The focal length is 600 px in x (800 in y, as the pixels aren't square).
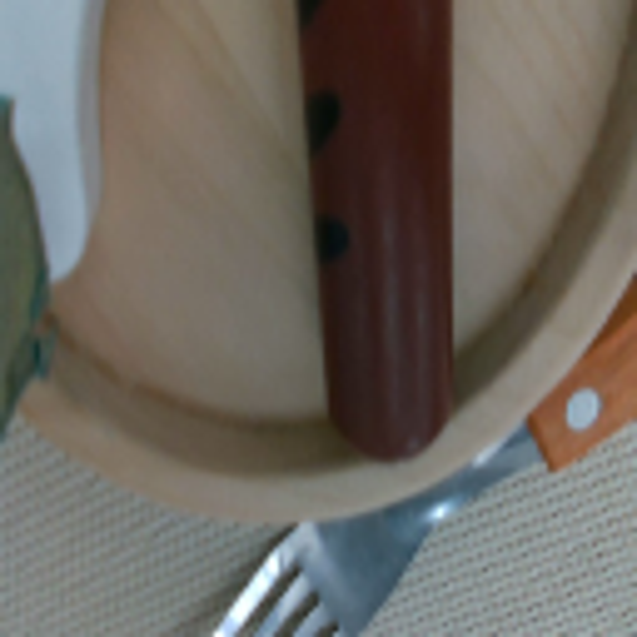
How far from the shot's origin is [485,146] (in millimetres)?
87

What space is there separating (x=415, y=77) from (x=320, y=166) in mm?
14

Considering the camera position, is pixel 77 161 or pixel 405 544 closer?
pixel 77 161

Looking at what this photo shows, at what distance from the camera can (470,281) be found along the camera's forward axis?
0.305 feet

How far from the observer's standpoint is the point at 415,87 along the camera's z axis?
0.073m

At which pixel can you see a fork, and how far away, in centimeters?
(335,584), 11.5 centimeters

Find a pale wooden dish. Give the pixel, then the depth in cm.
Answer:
(176, 375), 9.5 cm

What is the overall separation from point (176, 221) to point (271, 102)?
19mm

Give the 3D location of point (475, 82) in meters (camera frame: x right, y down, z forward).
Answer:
(0.022, -0.025, 0.084)

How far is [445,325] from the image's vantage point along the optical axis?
0.282 ft

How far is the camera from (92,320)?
0.091m

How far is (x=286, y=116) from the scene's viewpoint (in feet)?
0.276

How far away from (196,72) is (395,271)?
0.033m

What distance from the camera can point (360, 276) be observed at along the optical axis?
0.081 metres

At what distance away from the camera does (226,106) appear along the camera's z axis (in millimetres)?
83

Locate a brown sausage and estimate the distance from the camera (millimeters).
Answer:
(380,226), 78 millimeters

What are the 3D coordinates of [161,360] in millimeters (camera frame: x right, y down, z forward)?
(-24, 4, 94)

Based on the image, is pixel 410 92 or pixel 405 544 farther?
pixel 405 544
